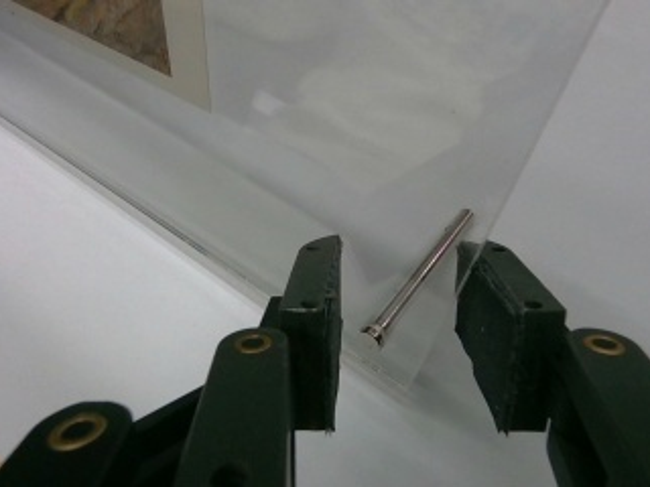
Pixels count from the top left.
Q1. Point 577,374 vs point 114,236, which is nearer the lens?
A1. Point 577,374

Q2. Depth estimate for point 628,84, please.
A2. 18.5 centimetres

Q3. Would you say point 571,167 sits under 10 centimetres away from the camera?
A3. No

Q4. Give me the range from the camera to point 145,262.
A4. 15.9 centimetres

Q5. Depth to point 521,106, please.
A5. 18.0 centimetres

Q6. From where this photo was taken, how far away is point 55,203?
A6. 17.4 centimetres

